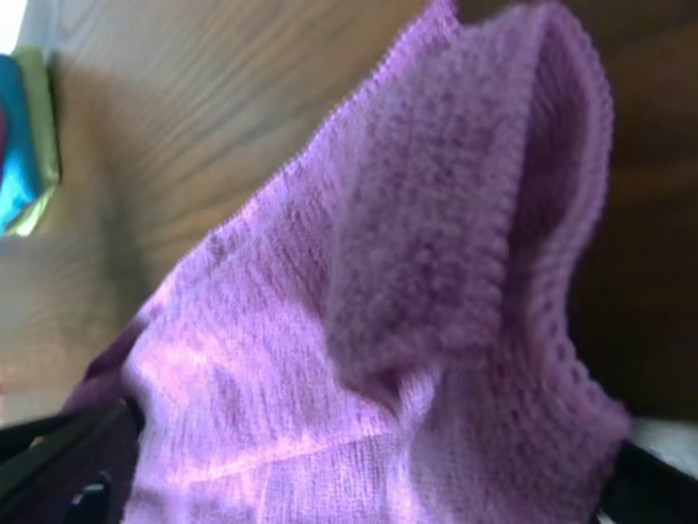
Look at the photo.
**Question:** How far back from the lens is the bunched cloth located at (410, 291)? Give it in cm. A rough figure will do.
**Answer:** 7 centimetres.

**Question:** How far back from the lens is pixel (442, 433)? Give it in cm. A rough figure will do.
**Answer:** 8 centimetres.

**Question:** How far back from the lens is pixel (631, 274)? Give it in cm. A rough figure will do.
**Answer:** 9 centimetres.

**Question:** How far back from the lens is pixel (644, 377)? Give it in cm. A rough figure will do.
**Answer:** 9 centimetres.

**Question:** How far back from the lens is pixel (150, 396)? Give it in cm. A rough figure will do.
**Answer:** 20 centimetres.

**Question:** How far back from the lens is pixel (685, 83)? Give it in cm. A rough figure will do.
**Answer:** 8 centimetres.

**Question:** What's the distance to pixel (511, 389) from the camera position? Give it in cm. A rough figure will do.
**Answer:** 7 centimetres.

